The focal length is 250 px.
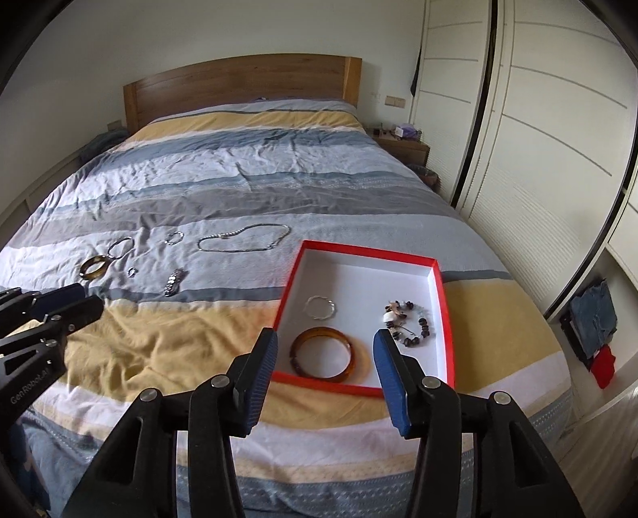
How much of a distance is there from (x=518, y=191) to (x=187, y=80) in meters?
2.197

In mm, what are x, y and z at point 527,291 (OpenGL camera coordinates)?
(952, -135, -833)

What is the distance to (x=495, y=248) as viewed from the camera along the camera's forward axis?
3.495ft

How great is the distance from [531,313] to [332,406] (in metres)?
0.395

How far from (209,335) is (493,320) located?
410 mm

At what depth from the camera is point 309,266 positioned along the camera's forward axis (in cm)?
38.1

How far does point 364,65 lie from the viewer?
4.777 ft

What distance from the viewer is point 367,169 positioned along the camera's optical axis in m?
0.741

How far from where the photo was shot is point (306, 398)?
0.771ft

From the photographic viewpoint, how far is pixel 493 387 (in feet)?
0.750

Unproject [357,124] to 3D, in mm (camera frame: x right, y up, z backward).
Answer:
(231, 826, -1349)

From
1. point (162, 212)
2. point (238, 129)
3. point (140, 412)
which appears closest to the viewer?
point (140, 412)

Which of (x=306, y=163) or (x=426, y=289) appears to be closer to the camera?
(x=426, y=289)

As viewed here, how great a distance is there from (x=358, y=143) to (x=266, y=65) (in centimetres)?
109.0

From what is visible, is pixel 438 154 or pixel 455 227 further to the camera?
pixel 438 154

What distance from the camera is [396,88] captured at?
160.0 centimetres

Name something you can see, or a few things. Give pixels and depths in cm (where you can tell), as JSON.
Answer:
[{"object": "wooden headboard", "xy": [239, 80], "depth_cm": 138.7}, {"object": "beaded bracelet", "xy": [408, 322]}, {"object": "amber bangle", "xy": [322, 354]}, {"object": "nightstand", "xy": [404, 147], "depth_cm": 157.0}, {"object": "silver bangle", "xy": [320, 307]}, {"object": "red box", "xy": [287, 294], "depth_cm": 30.9}]

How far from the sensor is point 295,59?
53.16 inches
